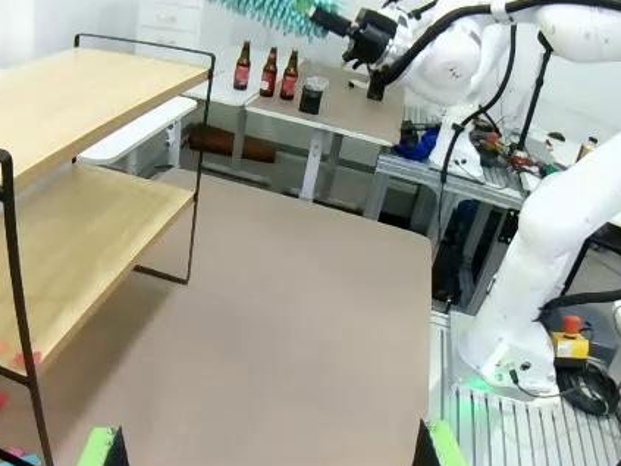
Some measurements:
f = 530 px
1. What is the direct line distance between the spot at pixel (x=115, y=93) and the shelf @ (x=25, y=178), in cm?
19.4 centimetres
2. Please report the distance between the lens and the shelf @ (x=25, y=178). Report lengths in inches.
12.9 inches
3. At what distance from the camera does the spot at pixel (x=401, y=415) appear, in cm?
67.3 centimetres
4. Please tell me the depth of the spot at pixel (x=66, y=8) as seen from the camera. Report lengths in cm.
188.8 centimetres
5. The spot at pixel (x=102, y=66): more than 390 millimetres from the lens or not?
yep
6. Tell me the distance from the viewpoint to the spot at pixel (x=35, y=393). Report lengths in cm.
40.1 centimetres
